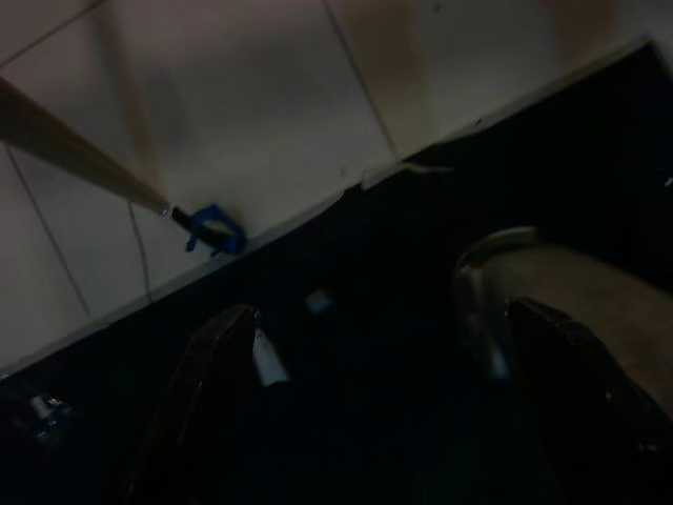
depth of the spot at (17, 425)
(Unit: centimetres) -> 65.4 cm
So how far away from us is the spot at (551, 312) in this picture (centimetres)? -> 9.7 cm
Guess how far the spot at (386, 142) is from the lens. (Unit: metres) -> 0.591 m
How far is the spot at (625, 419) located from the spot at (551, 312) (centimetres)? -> 3.2 cm
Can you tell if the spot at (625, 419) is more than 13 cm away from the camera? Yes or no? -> No
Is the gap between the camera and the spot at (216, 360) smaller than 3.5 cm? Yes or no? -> No
